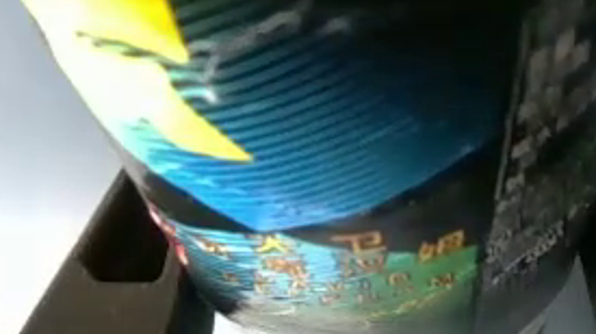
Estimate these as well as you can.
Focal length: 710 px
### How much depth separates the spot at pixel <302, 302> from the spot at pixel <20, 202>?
20.9 centimetres

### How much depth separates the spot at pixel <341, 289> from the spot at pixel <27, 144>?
22.3 centimetres

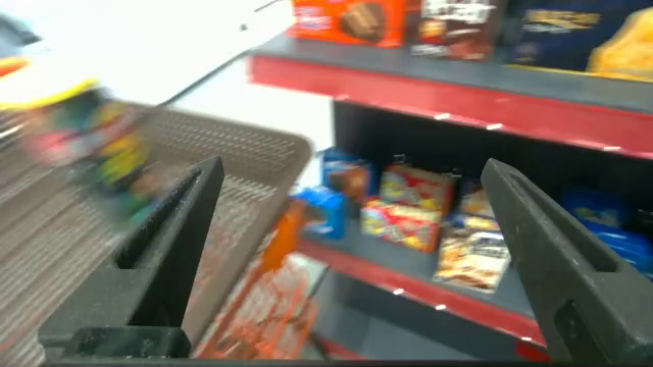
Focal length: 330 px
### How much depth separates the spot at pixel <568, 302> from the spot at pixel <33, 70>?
16.1 centimetres

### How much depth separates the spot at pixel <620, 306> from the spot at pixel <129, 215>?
24.5 centimetres

